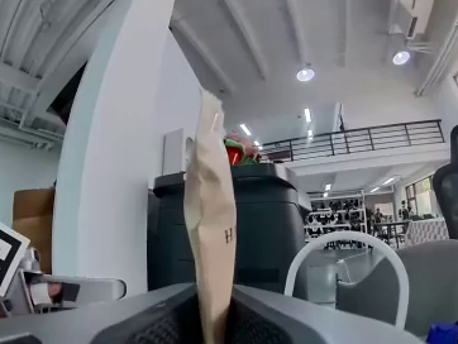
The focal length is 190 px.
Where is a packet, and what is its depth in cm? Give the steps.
Location: (208, 235)
Endpoints: (192, 252), (234, 252)
Size in the image = 234 - 192 = 42 px
Actual size: about 2.0 cm
Distance from the camera = focal length * actual size / size in the image = 190 * 2.0 / 42 = 9.0 cm
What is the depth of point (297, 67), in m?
5.033
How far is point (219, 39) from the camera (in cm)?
449.1
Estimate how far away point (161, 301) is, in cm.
8.4
